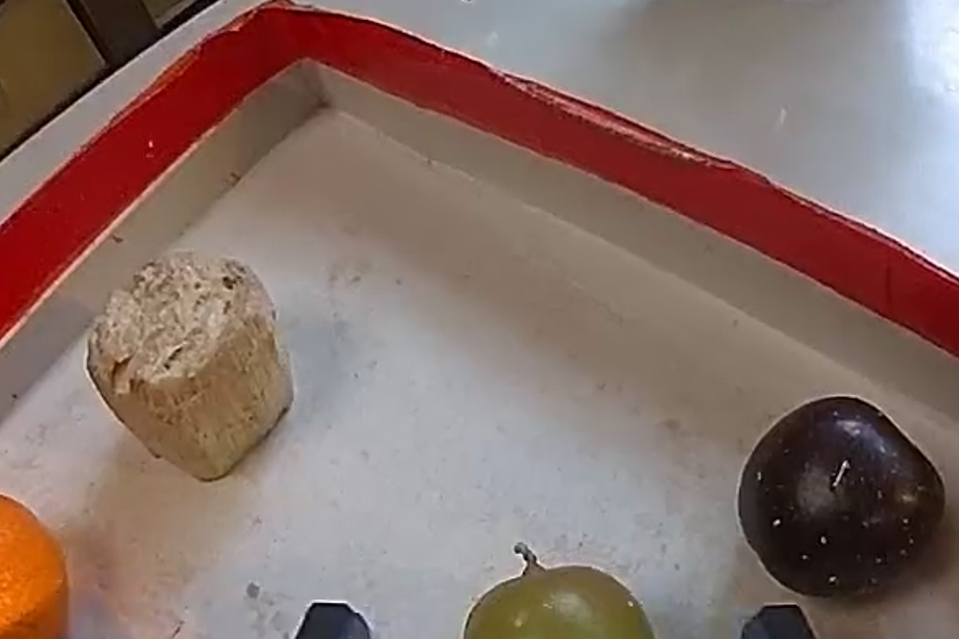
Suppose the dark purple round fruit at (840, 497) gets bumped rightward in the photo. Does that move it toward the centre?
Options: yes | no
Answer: no
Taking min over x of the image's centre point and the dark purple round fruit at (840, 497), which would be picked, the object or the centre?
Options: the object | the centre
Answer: the centre
